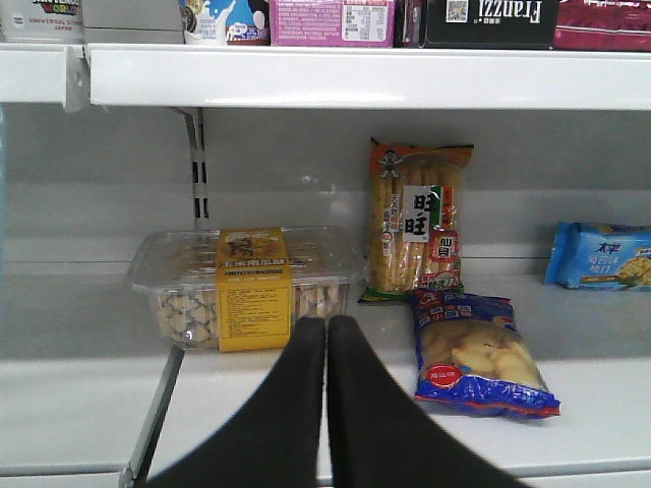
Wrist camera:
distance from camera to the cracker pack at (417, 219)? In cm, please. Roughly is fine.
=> 63 cm or so.
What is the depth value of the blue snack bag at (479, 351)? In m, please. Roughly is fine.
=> I'd say 0.47 m.
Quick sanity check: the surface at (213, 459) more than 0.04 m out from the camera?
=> yes
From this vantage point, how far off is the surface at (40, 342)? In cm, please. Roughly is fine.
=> Somewhere near 55 cm.
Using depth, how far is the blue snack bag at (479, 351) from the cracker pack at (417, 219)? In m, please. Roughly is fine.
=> Looks like 0.21 m.
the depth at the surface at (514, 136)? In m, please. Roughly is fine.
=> Roughly 0.68 m from the viewpoint.
